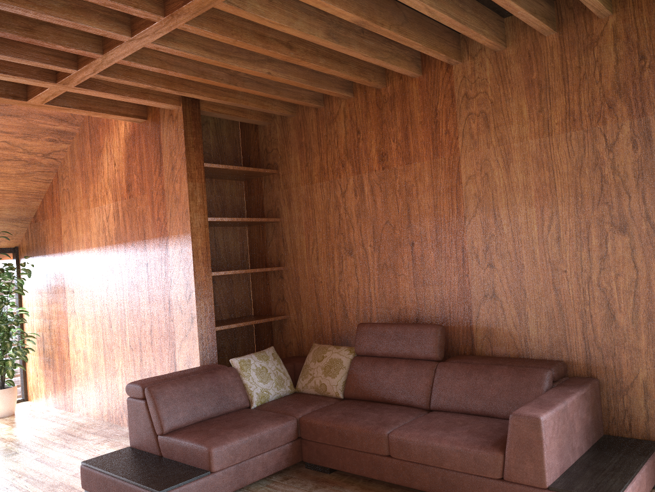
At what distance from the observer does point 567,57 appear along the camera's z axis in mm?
2980

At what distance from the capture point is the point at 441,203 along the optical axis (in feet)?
11.5

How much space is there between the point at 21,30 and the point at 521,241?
8.89ft

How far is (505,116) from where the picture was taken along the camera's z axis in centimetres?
321

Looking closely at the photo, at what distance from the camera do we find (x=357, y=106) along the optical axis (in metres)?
3.91

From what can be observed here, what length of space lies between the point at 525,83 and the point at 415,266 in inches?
49.7

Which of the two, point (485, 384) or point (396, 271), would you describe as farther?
point (396, 271)

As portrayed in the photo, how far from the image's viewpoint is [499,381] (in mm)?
2944

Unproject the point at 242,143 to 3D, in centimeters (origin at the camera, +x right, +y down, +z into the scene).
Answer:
(-78, -88, 471)

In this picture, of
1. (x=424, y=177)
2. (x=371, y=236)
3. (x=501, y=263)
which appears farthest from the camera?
(x=371, y=236)

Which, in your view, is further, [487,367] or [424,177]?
[424,177]

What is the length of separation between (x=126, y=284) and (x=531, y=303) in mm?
2972

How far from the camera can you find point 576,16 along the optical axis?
9.67 ft

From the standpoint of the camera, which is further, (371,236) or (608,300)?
(371,236)

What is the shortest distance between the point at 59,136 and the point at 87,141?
28 cm

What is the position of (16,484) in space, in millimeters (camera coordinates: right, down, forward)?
(-1893, 1388, 3350)

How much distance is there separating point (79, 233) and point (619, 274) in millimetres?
4157

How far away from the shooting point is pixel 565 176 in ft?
9.87

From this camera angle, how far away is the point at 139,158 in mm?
4192

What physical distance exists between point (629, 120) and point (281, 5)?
5.83 feet

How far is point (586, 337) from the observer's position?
2966 millimetres

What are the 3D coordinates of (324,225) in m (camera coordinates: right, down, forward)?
(-0.09, -0.18, 4.14)

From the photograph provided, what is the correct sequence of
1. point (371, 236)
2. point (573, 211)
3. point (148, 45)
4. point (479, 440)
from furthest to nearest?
1. point (371, 236)
2. point (573, 211)
3. point (148, 45)
4. point (479, 440)
